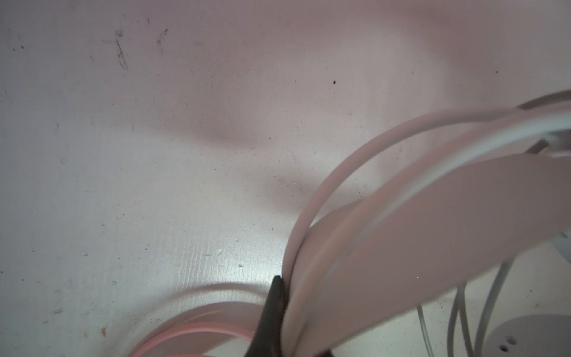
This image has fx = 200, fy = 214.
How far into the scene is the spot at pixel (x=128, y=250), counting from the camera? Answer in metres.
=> About 0.154m.
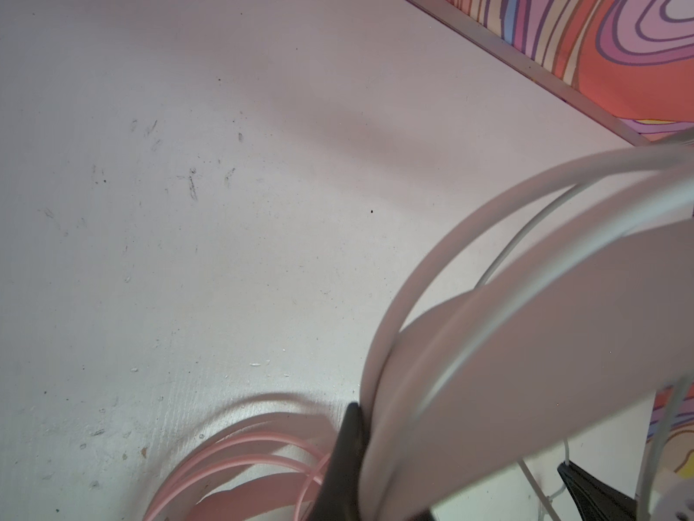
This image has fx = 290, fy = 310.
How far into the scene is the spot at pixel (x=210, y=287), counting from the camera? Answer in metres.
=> About 0.246m.
